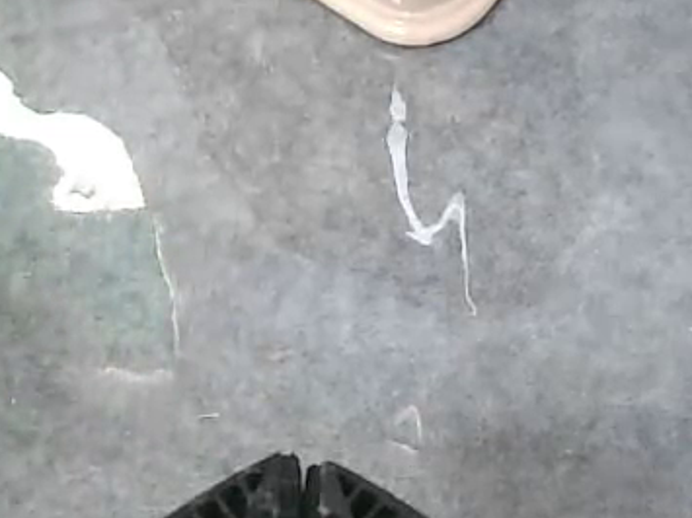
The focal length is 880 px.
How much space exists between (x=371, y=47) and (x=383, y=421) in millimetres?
89

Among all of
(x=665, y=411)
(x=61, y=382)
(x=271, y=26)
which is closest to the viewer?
(x=665, y=411)

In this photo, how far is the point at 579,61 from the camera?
0.656 ft

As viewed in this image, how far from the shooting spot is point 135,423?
0.183 metres

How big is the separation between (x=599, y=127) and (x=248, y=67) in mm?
82

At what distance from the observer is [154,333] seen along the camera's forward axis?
19.1 centimetres

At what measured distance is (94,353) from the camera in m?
0.191

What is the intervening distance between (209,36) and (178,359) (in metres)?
0.081

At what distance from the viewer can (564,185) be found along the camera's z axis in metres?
0.189

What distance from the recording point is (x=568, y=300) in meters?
0.179

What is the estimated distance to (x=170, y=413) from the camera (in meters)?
0.183

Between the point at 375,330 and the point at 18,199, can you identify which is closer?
the point at 375,330

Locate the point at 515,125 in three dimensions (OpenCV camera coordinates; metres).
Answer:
(0.037, -0.029, 0.197)

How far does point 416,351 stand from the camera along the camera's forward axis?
180mm

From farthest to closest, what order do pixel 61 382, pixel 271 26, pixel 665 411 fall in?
pixel 271 26 > pixel 61 382 > pixel 665 411

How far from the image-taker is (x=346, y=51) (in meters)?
0.211

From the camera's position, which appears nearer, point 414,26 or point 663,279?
point 663,279

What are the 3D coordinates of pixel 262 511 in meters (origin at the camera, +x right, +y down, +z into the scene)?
(-0.011, 0.033, 0.114)

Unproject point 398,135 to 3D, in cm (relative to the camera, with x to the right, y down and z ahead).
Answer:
(1.2, -2.8, 20.0)

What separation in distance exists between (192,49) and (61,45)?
3.4cm

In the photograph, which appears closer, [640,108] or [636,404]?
[636,404]

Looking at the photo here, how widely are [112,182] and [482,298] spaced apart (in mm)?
90
